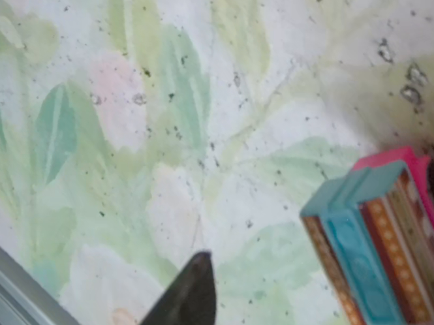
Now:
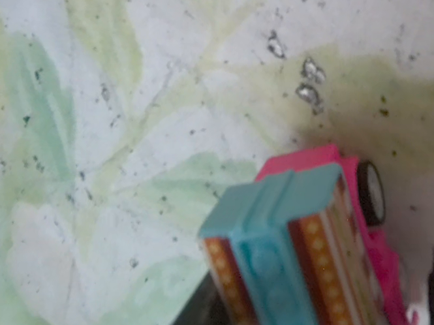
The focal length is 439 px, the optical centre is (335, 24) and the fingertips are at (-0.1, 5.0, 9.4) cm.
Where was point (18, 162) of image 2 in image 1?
[161, 130]
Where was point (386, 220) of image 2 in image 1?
out of view
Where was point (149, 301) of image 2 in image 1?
[259, 258]
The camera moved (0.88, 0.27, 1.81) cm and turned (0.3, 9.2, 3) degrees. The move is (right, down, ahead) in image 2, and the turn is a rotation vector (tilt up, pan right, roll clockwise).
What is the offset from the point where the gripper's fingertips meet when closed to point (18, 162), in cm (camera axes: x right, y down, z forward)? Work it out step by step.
Same point in image 1: (161, 130)
Lens distortion: small
Without the rotation = (161, 130) rotated by (-0.3, -9.2, -3) degrees = (79, 153)
Shift in x = 79 - 18 = 61 px
Pixels from centre = 79 - 335 = -256 px
Depth = (focal length * move right - pixels from centre * move ahead) / shift = (439 * 0.88 - (-256) * 1.81) / 61 = (386.32 - (-463.36)) / 61 = 849.68 / 61 = 13.9 cm
Right of the camera ~ -10.0 cm
Down from the camera ~ 4.1 cm
From the fingertips = (right, down, depth) - fingertips = (-10.0, 4.1, 13.9) - (-0.1, 5.0, 9.4) = (-9.9, -0.9, 4.5) cm
Between the fingers? no
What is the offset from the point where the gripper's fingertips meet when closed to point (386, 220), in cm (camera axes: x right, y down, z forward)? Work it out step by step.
Same point in image 1: out of view, so can't triangulate
Depth ~ 10.4 cm
Right of the camera ~ 1.2 cm
Down from the camera ~ 4.3 cm
From the fingertips = (right, down, depth) - fingertips = (1.2, 4.3, 10.4) - (-0.1, 5.0, 9.4) = (1.3, -0.7, 1.0) cm
Between the fingers? maybe
